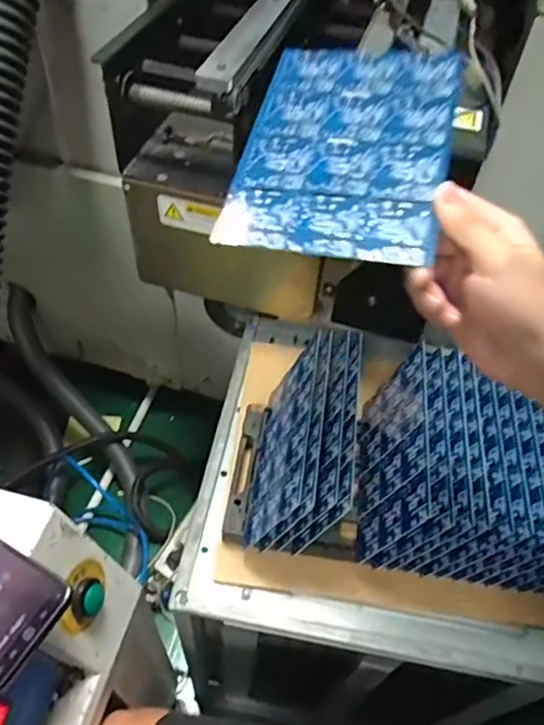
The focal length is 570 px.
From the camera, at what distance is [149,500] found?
1.188m

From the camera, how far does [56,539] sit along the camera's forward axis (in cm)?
44.7

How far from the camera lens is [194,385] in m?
1.228

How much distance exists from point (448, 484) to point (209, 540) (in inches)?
10.13

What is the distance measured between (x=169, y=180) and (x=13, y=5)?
24.5 cm

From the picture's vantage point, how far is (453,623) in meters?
0.553

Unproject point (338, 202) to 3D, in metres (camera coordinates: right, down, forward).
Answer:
(0.042, -0.100, 0.356)

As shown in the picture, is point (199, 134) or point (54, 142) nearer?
point (199, 134)

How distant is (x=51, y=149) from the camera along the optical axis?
2.961 feet

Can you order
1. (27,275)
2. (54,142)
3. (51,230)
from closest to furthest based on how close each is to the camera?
1. (54,142)
2. (51,230)
3. (27,275)

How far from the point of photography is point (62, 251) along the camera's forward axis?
1087 millimetres

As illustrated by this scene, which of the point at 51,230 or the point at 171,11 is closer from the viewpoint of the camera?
the point at 171,11

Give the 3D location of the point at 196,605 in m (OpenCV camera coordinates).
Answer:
(-0.073, 0.236, 0.552)

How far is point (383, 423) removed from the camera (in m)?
0.607

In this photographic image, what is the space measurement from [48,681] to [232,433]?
304mm

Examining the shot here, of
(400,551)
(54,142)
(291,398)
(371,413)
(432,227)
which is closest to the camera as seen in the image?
(432,227)

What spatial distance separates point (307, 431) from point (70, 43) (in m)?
0.647

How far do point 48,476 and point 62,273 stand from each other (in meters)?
0.425

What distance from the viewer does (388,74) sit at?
41.1 centimetres

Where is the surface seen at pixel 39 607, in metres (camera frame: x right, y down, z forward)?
(-0.159, 0.167, 0.387)

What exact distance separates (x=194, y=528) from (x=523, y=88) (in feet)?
1.927

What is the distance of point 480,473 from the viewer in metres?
0.493

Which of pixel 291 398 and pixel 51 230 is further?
pixel 51 230
